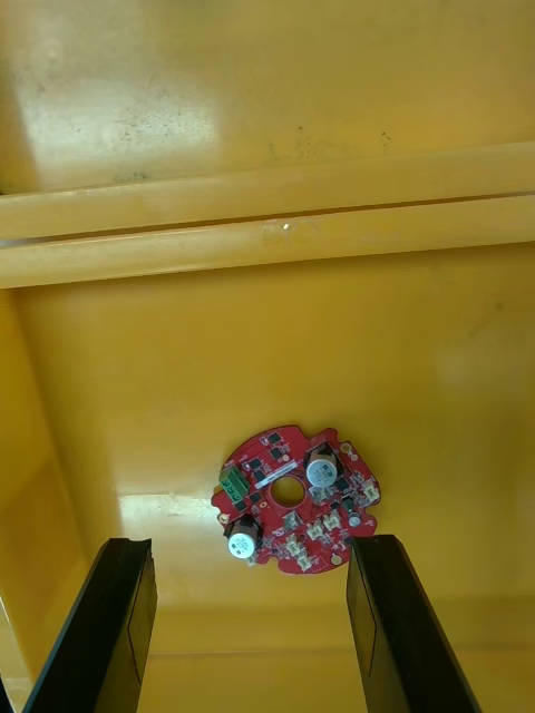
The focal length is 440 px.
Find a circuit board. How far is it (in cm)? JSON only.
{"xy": [294, 499], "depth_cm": 25.2}
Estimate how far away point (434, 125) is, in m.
0.195
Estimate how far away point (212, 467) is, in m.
0.254
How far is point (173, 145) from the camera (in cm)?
20.3
